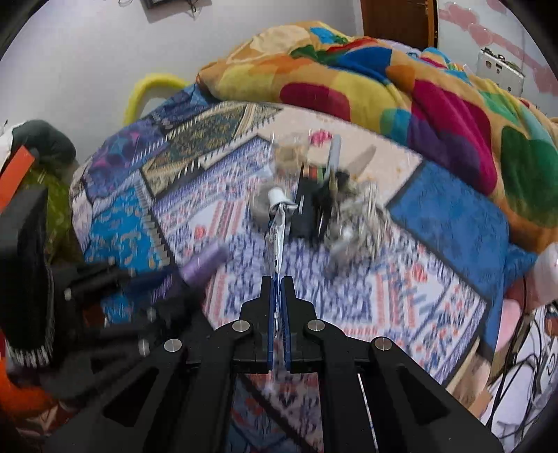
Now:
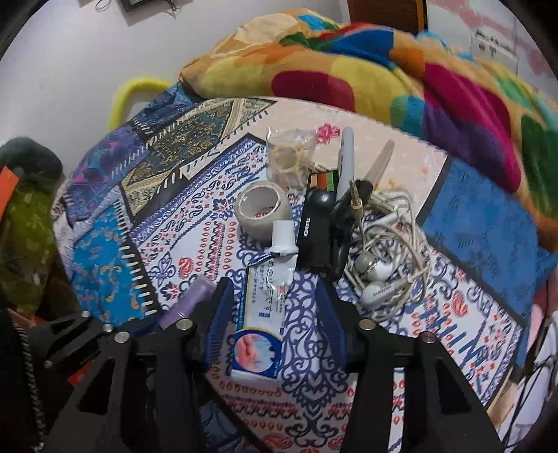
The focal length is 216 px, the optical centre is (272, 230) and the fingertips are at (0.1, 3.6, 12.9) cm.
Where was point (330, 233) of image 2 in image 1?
[313, 203]
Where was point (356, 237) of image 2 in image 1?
[333, 212]
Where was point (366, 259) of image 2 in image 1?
[338, 226]
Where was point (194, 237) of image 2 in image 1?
[209, 212]
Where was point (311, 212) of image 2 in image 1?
[301, 191]
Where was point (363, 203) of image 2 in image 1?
[339, 186]
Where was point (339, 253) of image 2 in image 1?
[321, 219]
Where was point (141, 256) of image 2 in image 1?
[161, 226]
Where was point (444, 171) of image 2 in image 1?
[417, 172]
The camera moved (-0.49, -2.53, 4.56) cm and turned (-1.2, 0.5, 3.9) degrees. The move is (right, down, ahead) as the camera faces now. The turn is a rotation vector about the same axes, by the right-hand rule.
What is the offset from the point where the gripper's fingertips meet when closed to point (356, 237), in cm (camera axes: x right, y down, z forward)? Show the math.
In image 1: (333, 212)
Lens distortion: small
Corrected for the turn = (333, 212) rotated by (1.2, -0.5, -3.9) degrees = (330, 203)
Disparity in y = 203 - 237 = -34 px
Pixels from centre = 203 - 230 = -27 px
Depth = (focal length × move down - pixels from centre × move ahead) / disparity = (216 × (-2.53) - (-27) × 4.56) / (-34) = (-546.48 - (-123.12)) / (-34) = -423.36 / (-34) = 12.5 cm
Right of the camera ≈ 5.1 cm
Down from the camera ≈ 0.4 cm
From the fingertips = (right, down, depth) - fingertips = (5.1, 0.4, 12.5) - (0.1, 3.6, 12.9) = (5.0, -3.2, -0.4) cm
Would closing now pinch that exact spot? no
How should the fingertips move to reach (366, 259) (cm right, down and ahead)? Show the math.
In image 1: (338, 226)
Lens distortion: small
Corrected for the turn = (338, 226) rotated by (1.2, -0.5, -3.9) degrees = (335, 217)
Disparity in y = 217 - 259 = -42 px
Pixels from centre = 217 - 230 = -13 px
Depth = (focal length × move down - pixels from centre × move ahead) / disparity = (216 × (-2.53) - (-13) × 4.56) / (-42) = (-546.48 - (-59.28)) / (-42) = -487.2 / (-42) = 11.6 cm
Right of the camera ≈ 5.4 cm
Down from the camera ≈ 1.6 cm
From the fingertips = (right, down, depth) - fingertips = (5.4, 1.6, 11.6) - (0.1, 3.6, 12.9) = (5.3, -2.0, -1.3) cm
Would closing now pinch that exact spot? no
